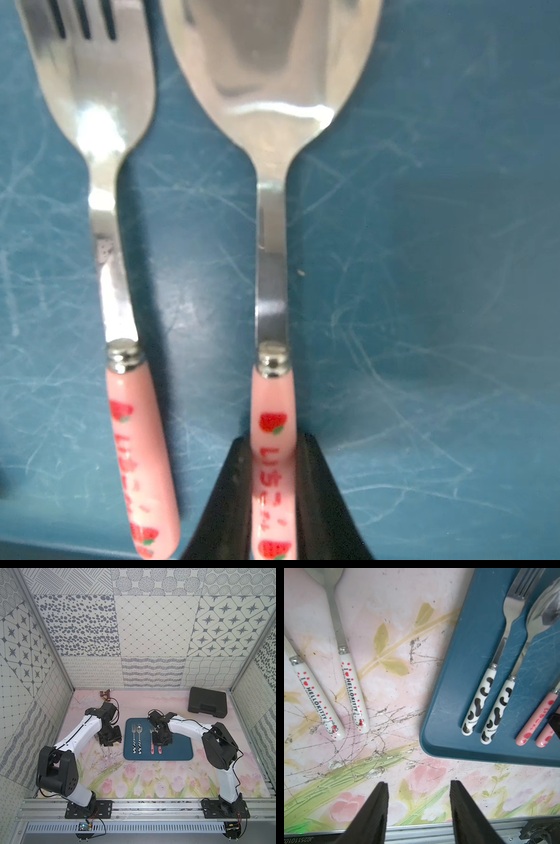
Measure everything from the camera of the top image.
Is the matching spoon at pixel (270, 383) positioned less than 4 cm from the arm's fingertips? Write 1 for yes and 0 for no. 1
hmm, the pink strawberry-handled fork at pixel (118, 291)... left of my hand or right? Left, as far as I can tell.
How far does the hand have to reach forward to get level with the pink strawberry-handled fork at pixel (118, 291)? 0.006 m.
